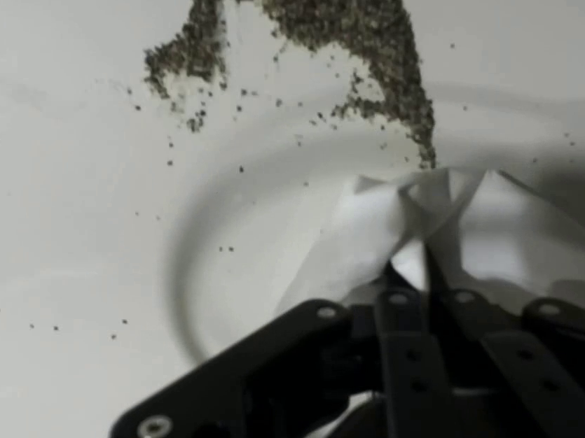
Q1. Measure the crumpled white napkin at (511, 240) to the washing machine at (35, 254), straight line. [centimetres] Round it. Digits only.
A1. 14

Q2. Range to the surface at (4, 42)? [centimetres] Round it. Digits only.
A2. 15

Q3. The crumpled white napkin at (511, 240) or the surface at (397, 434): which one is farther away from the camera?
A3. crumpled white napkin at (511, 240)

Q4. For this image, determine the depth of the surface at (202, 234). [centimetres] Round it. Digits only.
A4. 17

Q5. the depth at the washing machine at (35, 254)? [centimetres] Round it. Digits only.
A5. 16

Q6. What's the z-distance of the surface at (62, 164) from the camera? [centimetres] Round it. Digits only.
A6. 16

